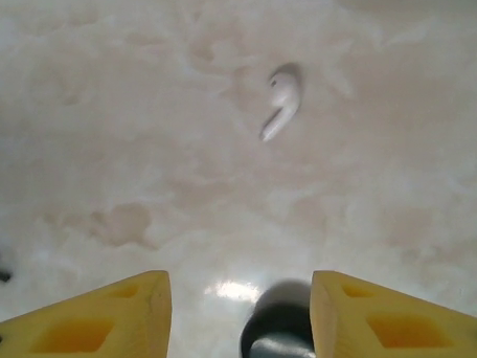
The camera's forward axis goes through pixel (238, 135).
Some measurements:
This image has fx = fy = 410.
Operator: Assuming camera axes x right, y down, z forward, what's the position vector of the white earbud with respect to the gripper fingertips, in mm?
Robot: (20, -51, 104)
